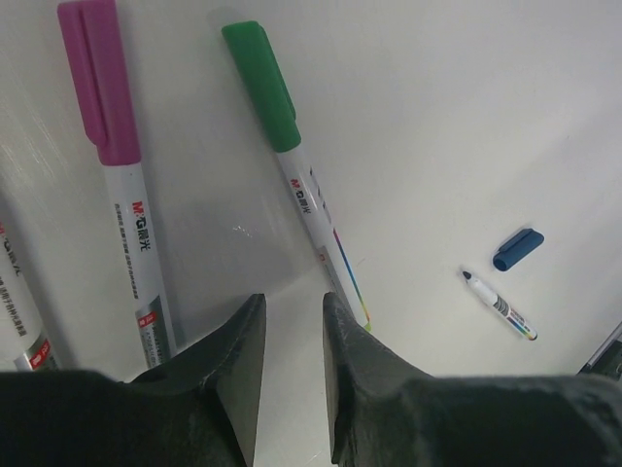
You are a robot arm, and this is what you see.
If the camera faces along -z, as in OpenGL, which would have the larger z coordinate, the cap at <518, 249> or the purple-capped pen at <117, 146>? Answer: the purple-capped pen
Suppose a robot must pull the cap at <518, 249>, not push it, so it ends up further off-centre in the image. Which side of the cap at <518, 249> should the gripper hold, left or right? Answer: right
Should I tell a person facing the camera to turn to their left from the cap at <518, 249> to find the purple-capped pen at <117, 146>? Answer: no
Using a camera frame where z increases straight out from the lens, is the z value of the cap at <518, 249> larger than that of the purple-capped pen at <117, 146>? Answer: yes
